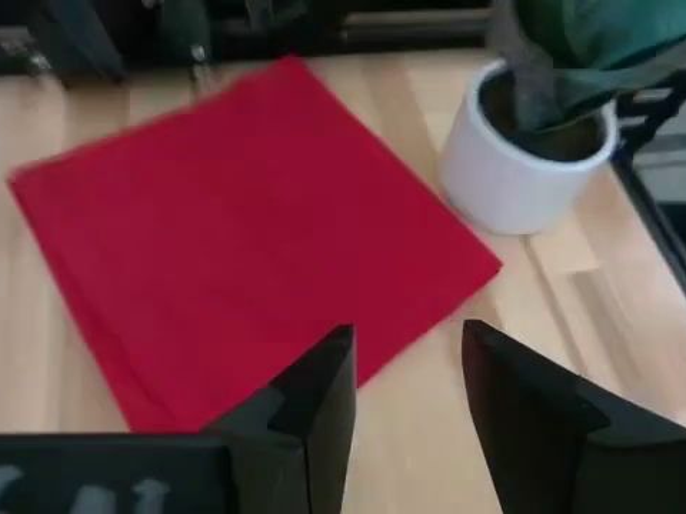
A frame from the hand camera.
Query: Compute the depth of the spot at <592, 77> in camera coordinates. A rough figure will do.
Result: 22 cm
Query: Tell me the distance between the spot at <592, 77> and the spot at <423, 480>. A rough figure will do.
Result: 22 cm
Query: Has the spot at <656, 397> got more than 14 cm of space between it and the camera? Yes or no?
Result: yes
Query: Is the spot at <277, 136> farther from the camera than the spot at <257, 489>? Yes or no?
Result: yes
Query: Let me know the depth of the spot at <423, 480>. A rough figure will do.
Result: 24 cm
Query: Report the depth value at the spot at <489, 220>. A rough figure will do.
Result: 31 cm
